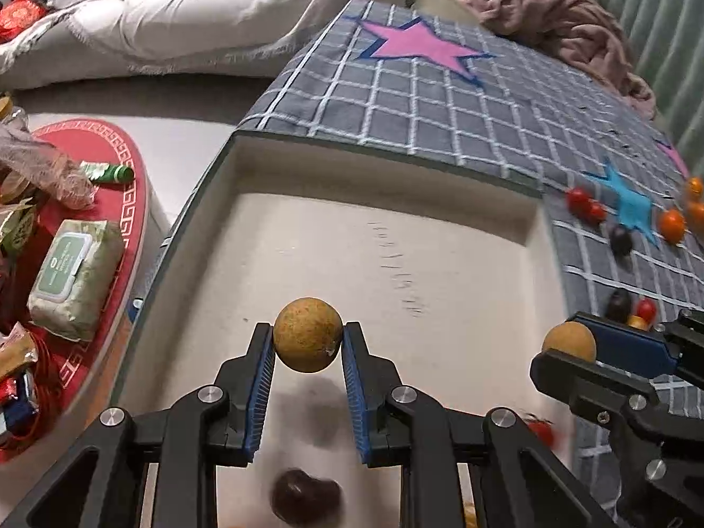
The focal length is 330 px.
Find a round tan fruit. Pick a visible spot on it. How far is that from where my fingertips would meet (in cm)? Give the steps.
Where the fingertips would meet: at (308, 333), depth ≈ 13.1 cm
Round tan fruit: at (308, 342), depth ≈ 10.6 cm
Ahead = object depth − fingertip depth = 10.6 − 13.1 = -2.5 cm
Right of the fingertips ≈ 0.0 cm
Down from the fingertips ≈ -0.3 cm
Straight-line distance = √(ahead² + right² + down²) = √((-2.5)² + 0.0² + (-0.3)²) = 2.5 cm
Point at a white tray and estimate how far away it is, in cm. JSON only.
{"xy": [465, 225], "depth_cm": 19.4}
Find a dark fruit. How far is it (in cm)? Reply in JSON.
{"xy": [305, 496], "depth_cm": 9.6}
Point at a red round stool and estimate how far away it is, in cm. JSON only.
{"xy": [132, 206], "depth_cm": 45.0}
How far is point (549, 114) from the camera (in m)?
0.29
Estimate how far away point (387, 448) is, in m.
0.06
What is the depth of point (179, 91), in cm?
118.3
